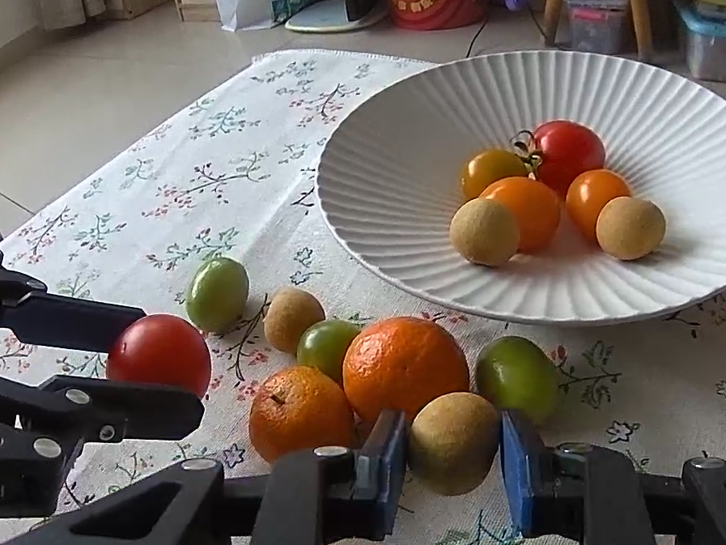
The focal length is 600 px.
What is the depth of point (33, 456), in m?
0.10
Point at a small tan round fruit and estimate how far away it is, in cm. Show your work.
Pixel: (452, 443)
Edges: (454, 393), (454, 496)
Span in pixels = 496 - 393 = 103 px
Actual span ≈ 2.4 cm
Distance = focal length * actual span / span in pixels = 600 * 2.4 / 103 = 14.0 cm
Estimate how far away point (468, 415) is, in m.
0.14
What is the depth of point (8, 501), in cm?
9.7
